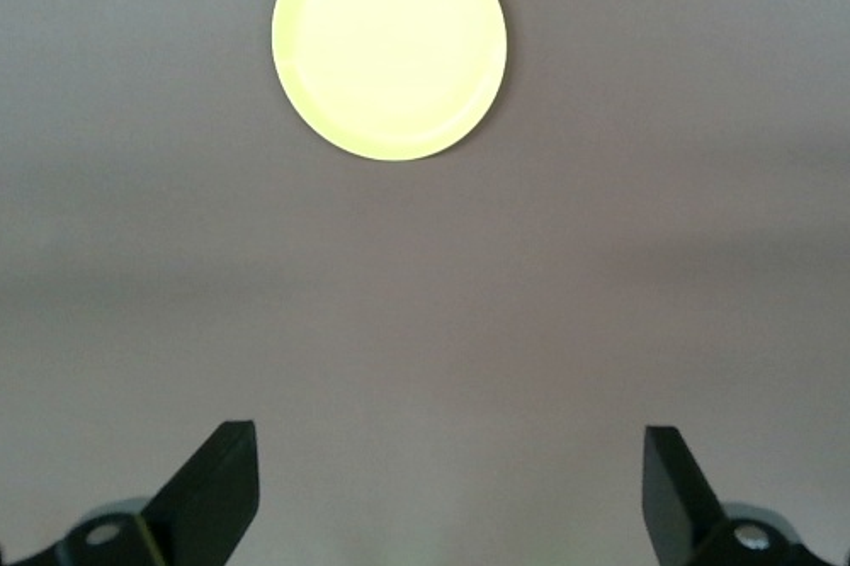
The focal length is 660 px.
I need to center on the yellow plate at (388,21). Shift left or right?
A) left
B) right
A) left
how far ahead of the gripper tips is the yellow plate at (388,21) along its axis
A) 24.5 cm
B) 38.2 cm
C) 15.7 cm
B) 38.2 cm
